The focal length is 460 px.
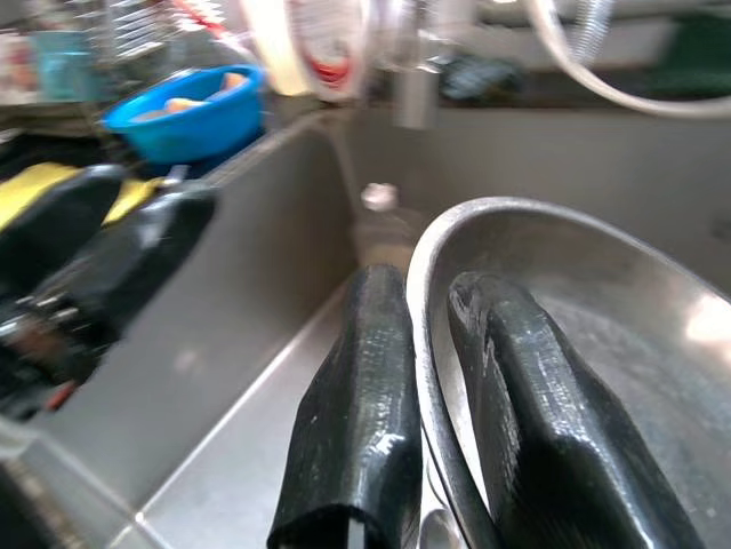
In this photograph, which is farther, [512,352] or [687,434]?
[687,434]

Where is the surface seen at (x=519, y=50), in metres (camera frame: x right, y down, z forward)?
(0.134, -0.192, 0.403)

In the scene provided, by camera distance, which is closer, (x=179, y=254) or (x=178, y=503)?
(x=179, y=254)

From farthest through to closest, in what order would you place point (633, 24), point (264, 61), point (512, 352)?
point (264, 61) → point (633, 24) → point (512, 352)

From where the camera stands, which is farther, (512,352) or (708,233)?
(708,233)

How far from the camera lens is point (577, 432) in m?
0.057

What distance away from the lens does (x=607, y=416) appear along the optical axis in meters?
0.059

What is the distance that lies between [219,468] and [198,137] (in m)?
0.321

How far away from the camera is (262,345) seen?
49.9 cm

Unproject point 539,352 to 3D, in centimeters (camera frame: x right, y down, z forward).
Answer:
(2.5, 1.2, 6.6)

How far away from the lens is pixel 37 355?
13.5cm

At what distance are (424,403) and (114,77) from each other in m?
0.625

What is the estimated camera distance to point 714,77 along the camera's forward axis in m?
0.320

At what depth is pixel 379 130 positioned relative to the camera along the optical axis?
1.657 ft

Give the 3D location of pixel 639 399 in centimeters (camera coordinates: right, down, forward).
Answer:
(10.6, 5.2, 17.6)

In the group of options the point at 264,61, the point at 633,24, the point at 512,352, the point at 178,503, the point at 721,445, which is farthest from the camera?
the point at 264,61

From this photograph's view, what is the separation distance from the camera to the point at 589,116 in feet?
1.210

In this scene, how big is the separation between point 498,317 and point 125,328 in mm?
124

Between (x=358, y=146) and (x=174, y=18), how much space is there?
264mm

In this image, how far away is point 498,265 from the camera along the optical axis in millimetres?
167

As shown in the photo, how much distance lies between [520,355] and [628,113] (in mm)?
361

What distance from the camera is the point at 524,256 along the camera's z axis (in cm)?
17.8

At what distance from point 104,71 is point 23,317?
20.38 inches
